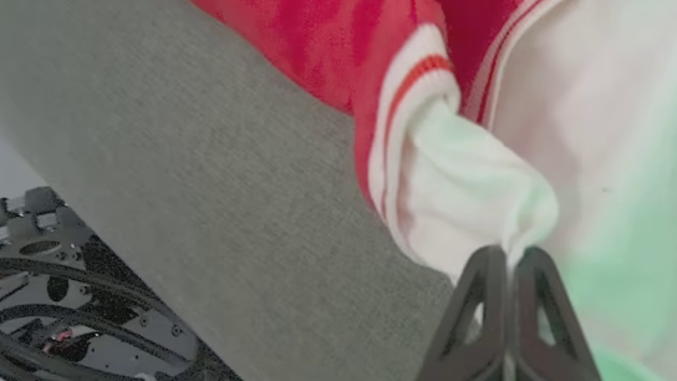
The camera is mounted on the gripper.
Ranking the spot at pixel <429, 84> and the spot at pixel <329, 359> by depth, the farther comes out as the spot at pixel <329, 359>.
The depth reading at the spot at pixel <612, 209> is 111 mm.
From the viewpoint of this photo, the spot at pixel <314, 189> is 210 mm away.
